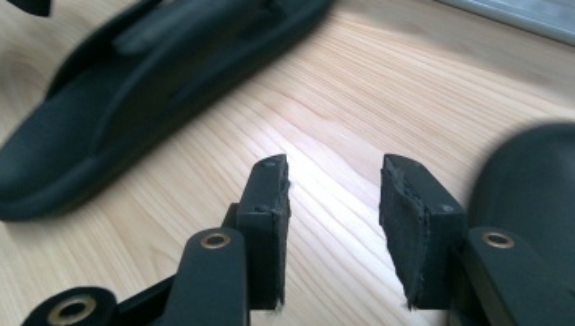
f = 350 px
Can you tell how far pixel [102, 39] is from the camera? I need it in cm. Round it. 26
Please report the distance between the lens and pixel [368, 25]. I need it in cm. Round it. 26
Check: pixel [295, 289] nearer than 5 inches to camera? Nope
